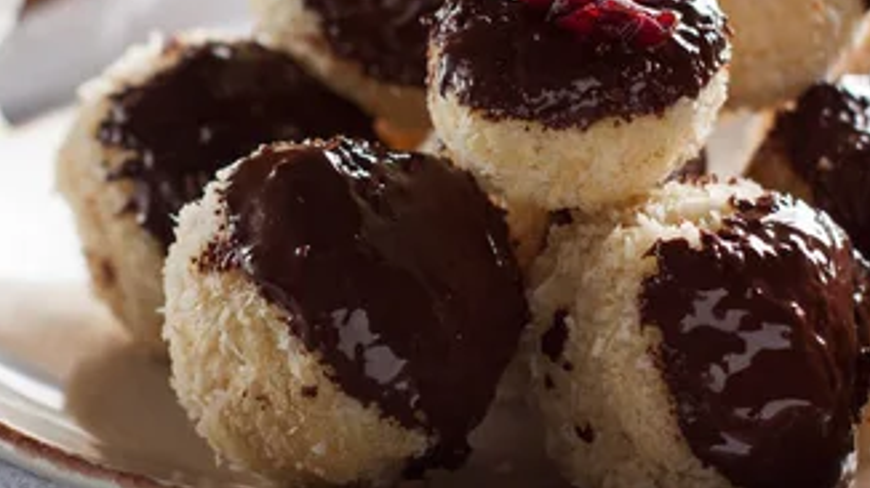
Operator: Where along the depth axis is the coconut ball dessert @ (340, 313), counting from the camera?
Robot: Approximately 32.2 cm
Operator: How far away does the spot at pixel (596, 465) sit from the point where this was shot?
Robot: Approximately 33.3 cm
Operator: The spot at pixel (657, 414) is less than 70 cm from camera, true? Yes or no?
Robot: Yes
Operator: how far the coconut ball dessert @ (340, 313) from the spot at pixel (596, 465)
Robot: Approximately 3.3 cm
